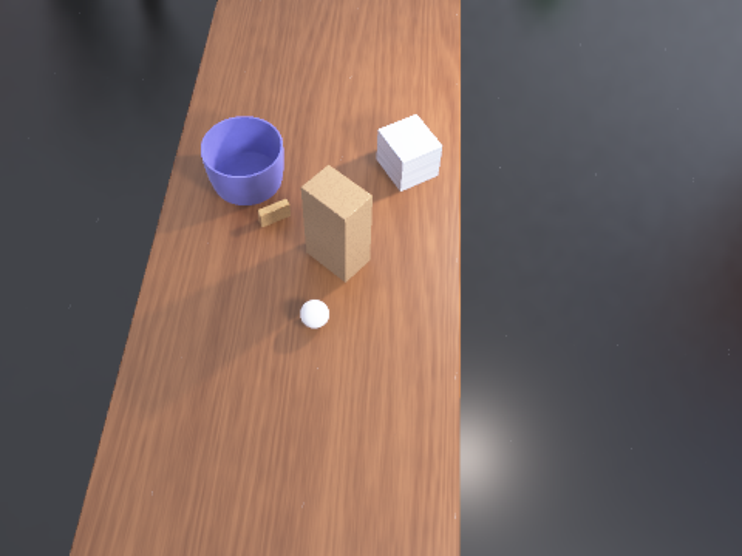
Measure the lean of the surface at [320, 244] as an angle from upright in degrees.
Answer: 0
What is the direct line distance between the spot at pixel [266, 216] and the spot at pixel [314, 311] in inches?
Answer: 8
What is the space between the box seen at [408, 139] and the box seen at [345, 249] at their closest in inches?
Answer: 6
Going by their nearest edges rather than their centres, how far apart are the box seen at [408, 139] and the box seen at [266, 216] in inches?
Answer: 7
